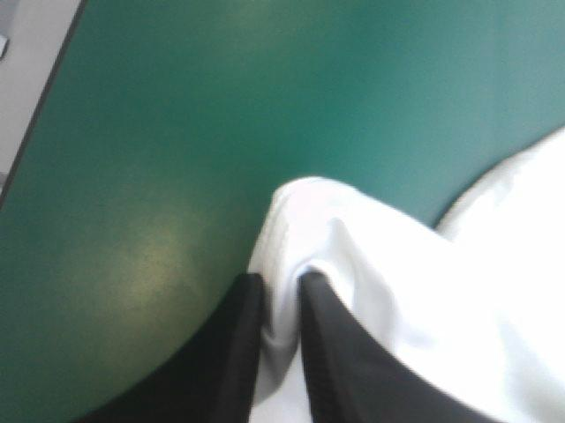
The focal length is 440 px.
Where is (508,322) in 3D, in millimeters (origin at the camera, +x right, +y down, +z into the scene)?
(68, 39, 130)

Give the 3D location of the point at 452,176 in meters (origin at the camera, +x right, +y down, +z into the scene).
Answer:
(0.058, -0.004, 0.146)

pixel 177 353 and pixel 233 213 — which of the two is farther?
pixel 233 213

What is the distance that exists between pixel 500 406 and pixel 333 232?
0.075 meters

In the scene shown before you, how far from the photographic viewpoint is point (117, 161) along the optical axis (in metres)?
0.157

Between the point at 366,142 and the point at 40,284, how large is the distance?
12.5 cm

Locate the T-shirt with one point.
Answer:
(305, 220)

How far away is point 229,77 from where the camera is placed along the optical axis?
15.6 cm

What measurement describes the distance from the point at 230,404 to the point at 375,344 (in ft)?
0.104

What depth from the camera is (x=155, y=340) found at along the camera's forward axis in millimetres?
152

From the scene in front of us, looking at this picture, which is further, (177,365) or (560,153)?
(560,153)

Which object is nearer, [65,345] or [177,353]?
[177,353]

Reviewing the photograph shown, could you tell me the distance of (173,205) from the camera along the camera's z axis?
0.507 feet

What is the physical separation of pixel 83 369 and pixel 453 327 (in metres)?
0.123

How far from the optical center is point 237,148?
0.154 metres

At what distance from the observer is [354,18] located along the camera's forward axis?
154 millimetres

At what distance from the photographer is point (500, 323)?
0.130 metres

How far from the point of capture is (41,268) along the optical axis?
0.157 meters
